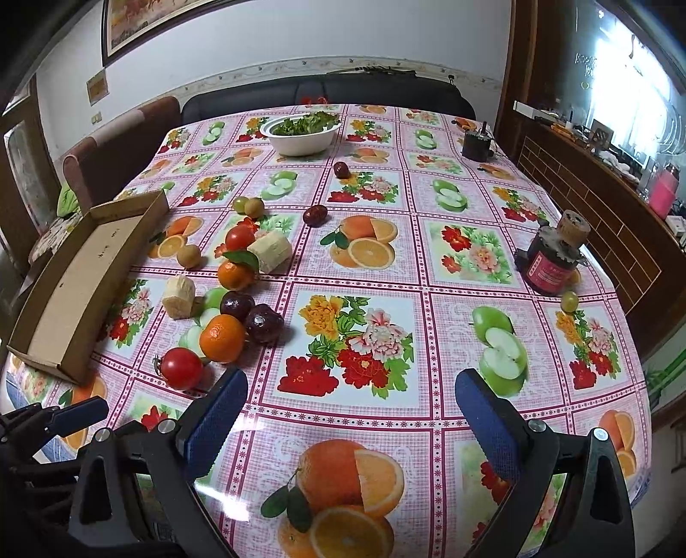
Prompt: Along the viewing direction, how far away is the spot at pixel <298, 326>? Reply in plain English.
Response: The depth is 20.6 cm.

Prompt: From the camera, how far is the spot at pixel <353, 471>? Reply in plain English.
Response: Its depth is about 13.4 cm.

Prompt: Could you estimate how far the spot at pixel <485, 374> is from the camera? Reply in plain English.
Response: It's roughly 17.6 cm from the lens.

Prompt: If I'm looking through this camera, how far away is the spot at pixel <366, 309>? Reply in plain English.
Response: Depth: 21.8 cm.

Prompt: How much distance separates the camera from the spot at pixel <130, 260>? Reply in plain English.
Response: Its depth is about 24.3 cm.

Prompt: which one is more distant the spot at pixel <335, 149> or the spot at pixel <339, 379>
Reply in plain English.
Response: The spot at pixel <335, 149> sits farther back.

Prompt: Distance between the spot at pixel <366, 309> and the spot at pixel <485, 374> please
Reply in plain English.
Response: They're about 11.0 cm apart.

